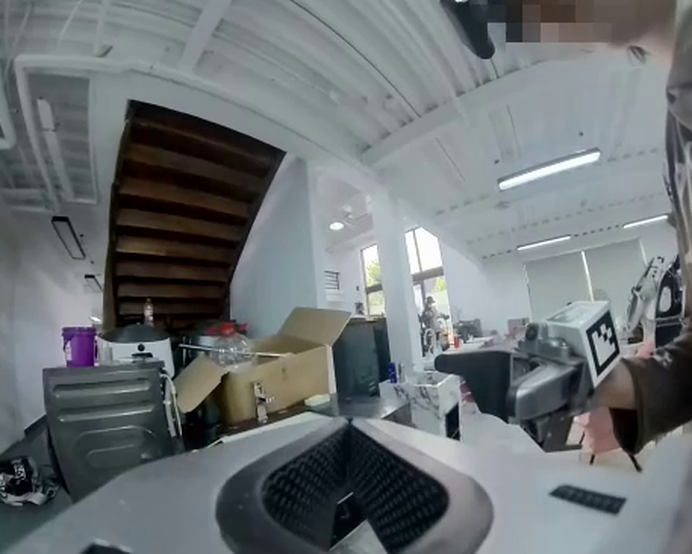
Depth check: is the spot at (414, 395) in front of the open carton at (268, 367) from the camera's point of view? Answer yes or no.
no
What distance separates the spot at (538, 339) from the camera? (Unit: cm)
The depth is 21.2cm.
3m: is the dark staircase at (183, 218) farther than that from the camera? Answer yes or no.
no
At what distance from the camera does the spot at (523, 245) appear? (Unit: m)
I'd say 4.559m.
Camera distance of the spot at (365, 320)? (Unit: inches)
Approximately 79.3in.
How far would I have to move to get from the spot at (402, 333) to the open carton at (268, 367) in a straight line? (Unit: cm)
139.4cm
